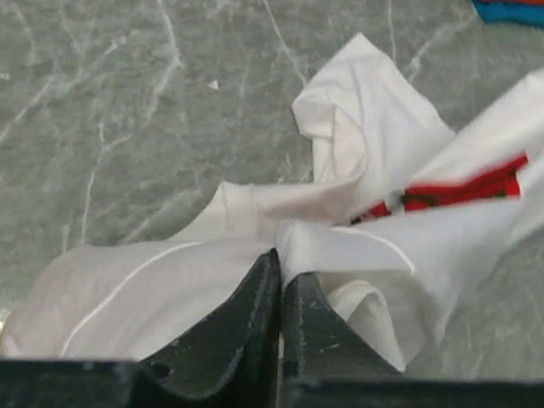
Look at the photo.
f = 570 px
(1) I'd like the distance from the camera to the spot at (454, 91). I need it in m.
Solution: Approx. 0.62 metres
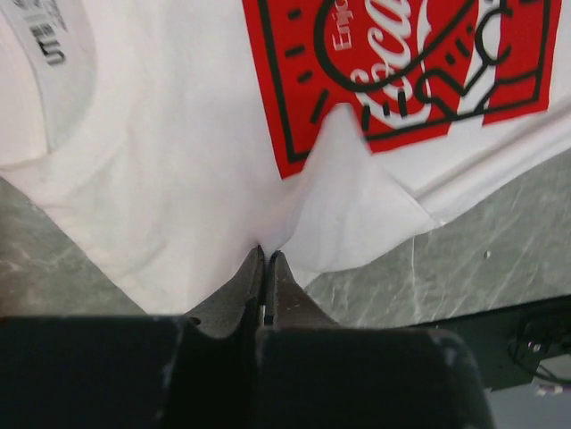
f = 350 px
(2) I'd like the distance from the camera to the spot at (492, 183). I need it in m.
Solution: Approx. 0.33 metres
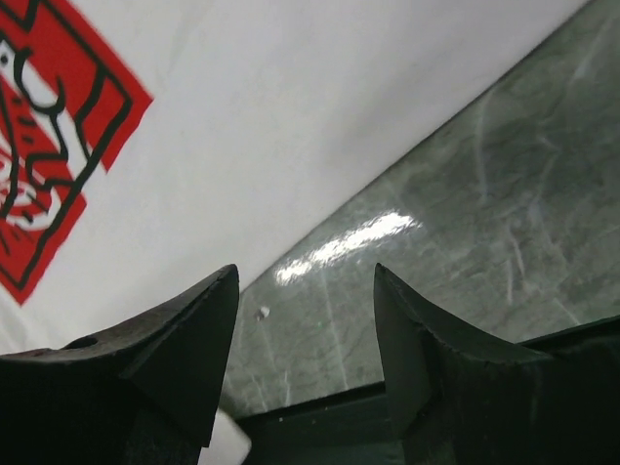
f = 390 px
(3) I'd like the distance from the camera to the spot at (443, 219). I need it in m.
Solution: Approx. 0.19 metres
